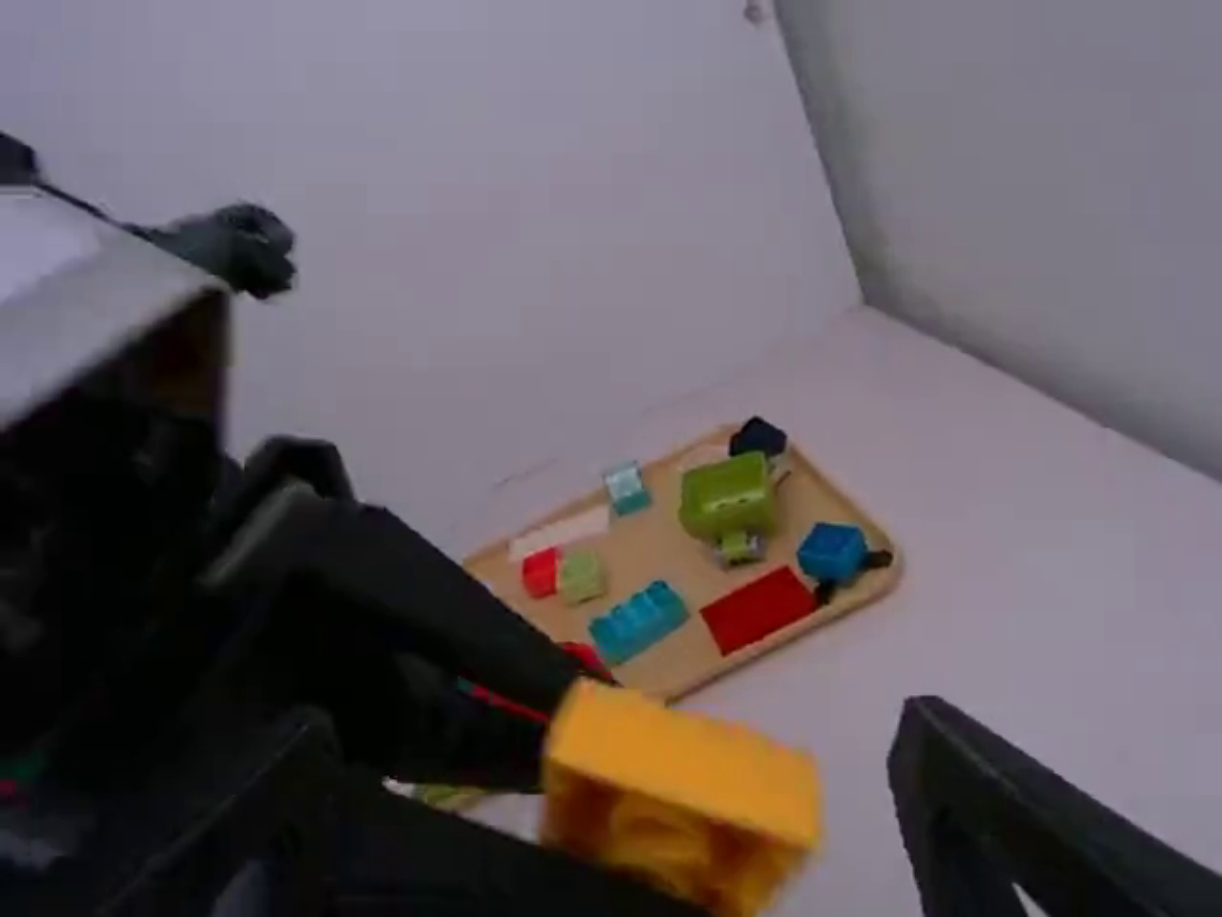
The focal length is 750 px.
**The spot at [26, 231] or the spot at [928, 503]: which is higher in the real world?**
Of the spot at [26, 231] and the spot at [928, 503], the spot at [26, 231] is higher.

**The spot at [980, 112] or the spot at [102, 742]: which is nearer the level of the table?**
The one that's lower is the spot at [980, 112].

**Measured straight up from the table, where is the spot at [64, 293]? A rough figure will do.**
Relative to the table, the height of the spot at [64, 293] is 34 cm.

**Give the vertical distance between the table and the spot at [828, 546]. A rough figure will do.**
The spot at [828, 546] is 3 cm above the table.

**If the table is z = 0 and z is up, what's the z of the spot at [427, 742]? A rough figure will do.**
Relative to the table, the height of the spot at [427, 742] is 24 cm.

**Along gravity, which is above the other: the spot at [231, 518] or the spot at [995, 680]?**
Of the spot at [231, 518] and the spot at [995, 680], the spot at [231, 518] is higher.

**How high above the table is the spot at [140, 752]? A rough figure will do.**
Measured up from the table, the spot at [140, 752] is at 29 cm.

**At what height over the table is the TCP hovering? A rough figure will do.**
The fingertips are 26 cm off the table.

